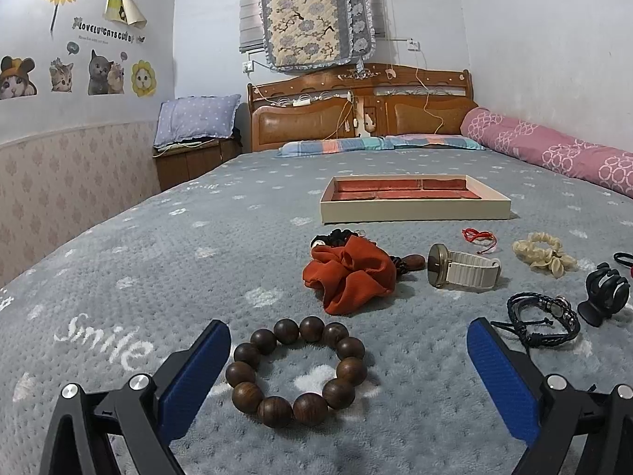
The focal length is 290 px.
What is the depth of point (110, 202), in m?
1.318
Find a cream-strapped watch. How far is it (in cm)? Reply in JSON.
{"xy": [464, 269], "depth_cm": 25.5}
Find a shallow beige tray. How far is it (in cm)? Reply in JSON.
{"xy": [493, 206], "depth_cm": 44.0}
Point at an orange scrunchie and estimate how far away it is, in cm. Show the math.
Position in the image: (353, 273)
Edge pixels: (314, 288), (386, 254)
Size in the image = √((386 − 314)² + (288 − 254)²) = 80 px
Actual size ≈ 7.3 cm
Depth = focal length × actual size / size in the image = 290 × 7.3 / 80 = 26.5 cm
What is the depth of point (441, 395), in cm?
15.2
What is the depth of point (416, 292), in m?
0.271
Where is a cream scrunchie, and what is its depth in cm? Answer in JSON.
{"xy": [552, 258], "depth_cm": 27.1}
